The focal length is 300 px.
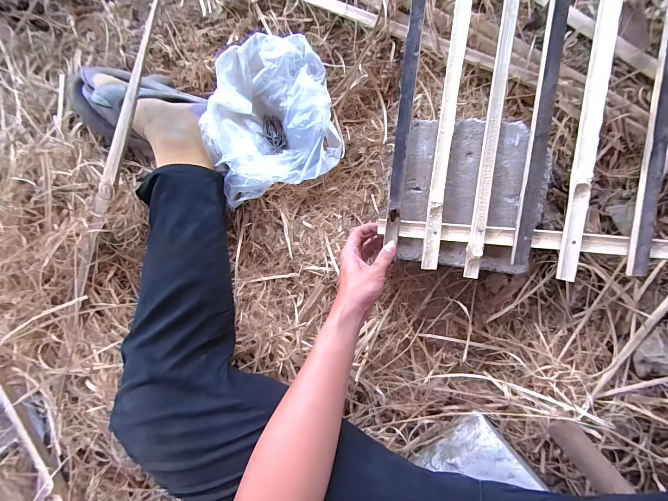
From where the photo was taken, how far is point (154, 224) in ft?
1.456

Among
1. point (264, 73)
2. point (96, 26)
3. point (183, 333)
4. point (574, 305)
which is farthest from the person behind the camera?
point (96, 26)

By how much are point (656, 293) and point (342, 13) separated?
2.098 ft

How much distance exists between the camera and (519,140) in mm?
399

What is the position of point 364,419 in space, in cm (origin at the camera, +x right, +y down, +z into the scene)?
(5.2, 29.0, 51.1)

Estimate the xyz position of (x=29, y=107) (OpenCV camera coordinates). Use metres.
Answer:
(-0.520, -0.245, 0.509)

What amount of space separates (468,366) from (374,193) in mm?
338

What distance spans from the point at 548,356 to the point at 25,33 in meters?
1.061

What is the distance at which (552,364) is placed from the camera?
453 millimetres

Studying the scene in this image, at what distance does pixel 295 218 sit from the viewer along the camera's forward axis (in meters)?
0.546

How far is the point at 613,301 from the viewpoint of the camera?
16.82 inches

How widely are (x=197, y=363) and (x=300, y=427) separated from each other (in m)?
0.158

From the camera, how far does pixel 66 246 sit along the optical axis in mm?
424

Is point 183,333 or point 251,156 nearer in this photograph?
point 183,333

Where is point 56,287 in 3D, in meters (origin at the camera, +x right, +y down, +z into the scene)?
(-0.412, 0.055, 0.441)

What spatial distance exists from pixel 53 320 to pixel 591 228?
0.792 meters

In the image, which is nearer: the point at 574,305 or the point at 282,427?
the point at 282,427

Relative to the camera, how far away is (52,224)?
44.2 centimetres

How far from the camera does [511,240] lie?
407 mm

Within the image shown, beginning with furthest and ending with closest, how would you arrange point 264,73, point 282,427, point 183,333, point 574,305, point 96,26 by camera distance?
point 96,26
point 264,73
point 574,305
point 183,333
point 282,427

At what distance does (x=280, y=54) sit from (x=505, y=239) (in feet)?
1.472

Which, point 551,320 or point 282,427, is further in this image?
point 551,320

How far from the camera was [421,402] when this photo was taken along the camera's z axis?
0.495 m
